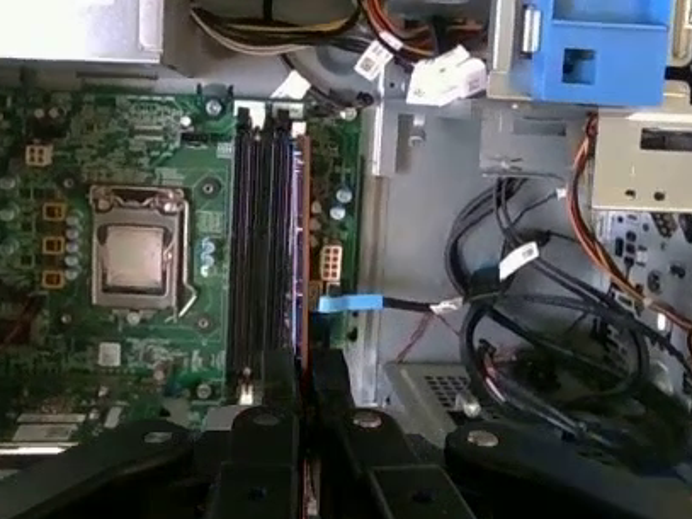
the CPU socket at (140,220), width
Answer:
approx. 4.8 centimeters
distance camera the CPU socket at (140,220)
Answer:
approx. 36.1 centimeters
